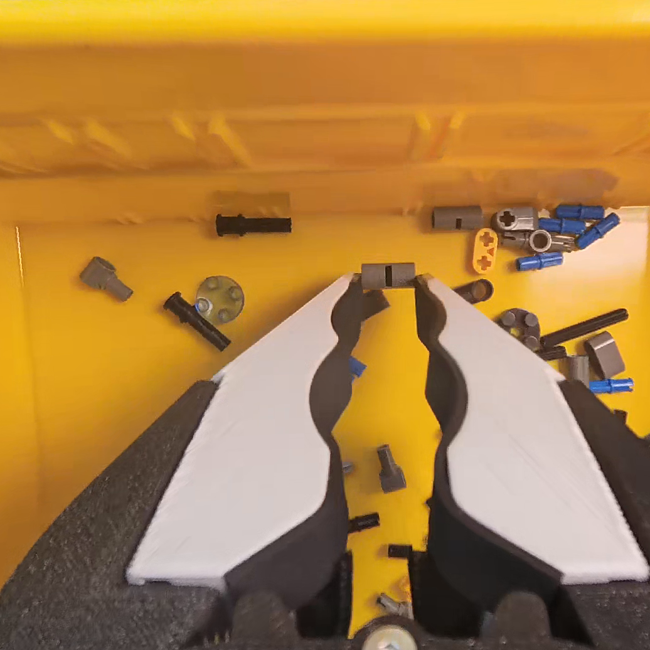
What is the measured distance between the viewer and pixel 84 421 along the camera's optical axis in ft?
0.60

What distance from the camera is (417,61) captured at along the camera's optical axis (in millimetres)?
78

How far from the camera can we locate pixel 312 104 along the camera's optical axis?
92 millimetres

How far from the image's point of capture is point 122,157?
0.12 meters

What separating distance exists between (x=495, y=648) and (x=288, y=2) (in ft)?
0.28

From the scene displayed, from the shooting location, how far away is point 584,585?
0.06 metres

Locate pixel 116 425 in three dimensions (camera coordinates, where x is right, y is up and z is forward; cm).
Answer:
(-6.8, -3.4, 18.3)

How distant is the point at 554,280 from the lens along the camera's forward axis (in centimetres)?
16.5

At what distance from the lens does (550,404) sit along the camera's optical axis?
0.08m

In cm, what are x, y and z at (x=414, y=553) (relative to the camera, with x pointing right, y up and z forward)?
(3.3, -8.0, 17.4)

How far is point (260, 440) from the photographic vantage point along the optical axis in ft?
0.28
